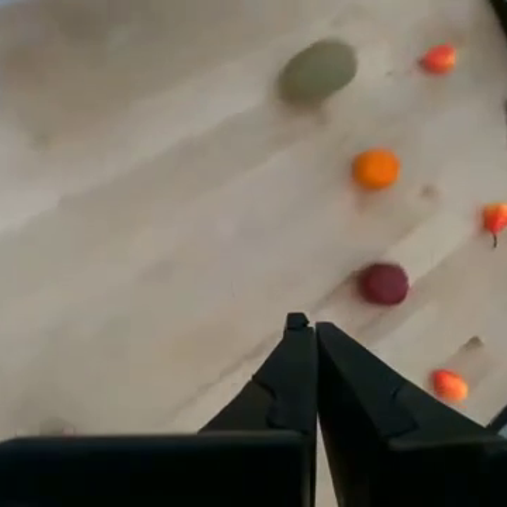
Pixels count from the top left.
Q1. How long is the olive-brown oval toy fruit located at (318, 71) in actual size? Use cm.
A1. About 7.8cm

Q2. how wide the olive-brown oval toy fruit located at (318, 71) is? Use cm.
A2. About 4.7cm

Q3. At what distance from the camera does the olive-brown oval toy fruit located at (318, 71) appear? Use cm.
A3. About 40.7cm

